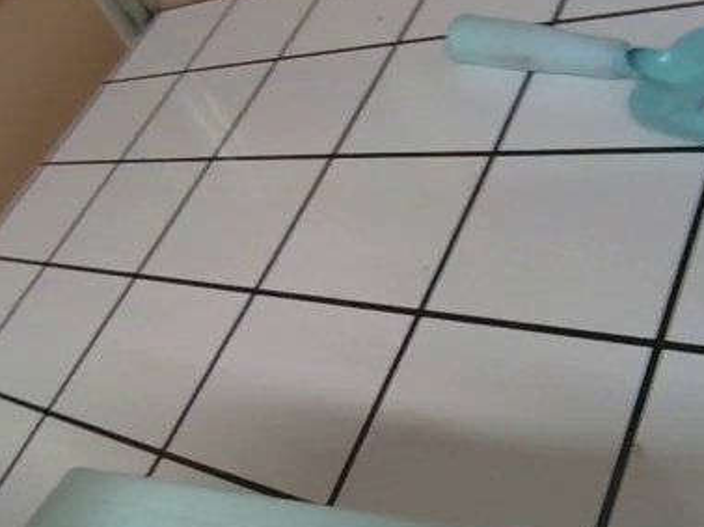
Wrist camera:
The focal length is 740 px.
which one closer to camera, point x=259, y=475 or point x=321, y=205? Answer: Should be point x=259, y=475.
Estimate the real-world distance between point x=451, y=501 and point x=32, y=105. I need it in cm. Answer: ~57.8 centimetres
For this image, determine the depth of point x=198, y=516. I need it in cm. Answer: It's 16.8 centimetres away.
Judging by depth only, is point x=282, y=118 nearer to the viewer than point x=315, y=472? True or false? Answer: false
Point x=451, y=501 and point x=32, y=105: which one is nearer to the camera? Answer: Point x=451, y=501 is nearer the lens.
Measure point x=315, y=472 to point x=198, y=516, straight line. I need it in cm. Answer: Just about 14.1 centimetres.
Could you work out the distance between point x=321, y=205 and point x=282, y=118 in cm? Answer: approx 10.3 centimetres
